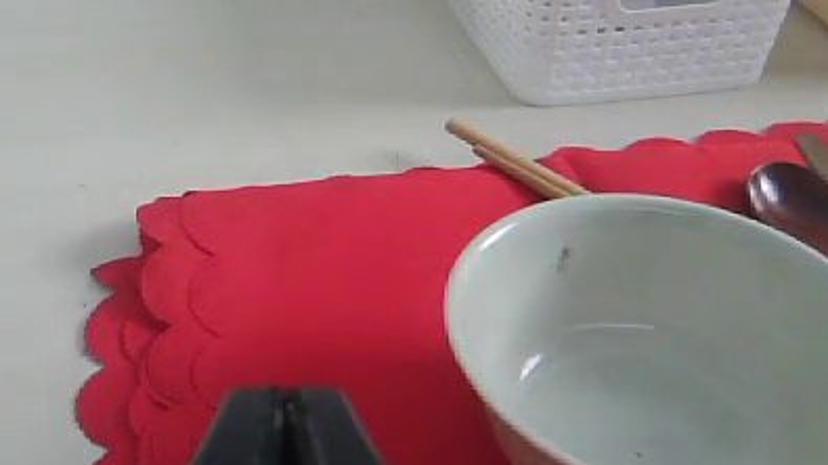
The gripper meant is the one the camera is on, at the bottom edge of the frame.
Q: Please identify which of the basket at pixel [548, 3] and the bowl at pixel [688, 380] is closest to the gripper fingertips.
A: the bowl
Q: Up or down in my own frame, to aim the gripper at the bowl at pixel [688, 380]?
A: down
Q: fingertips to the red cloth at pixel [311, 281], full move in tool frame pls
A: right 1.0 centimetres, down 9.8 centimetres, forward 25.2 centimetres
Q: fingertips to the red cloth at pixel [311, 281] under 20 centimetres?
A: nope
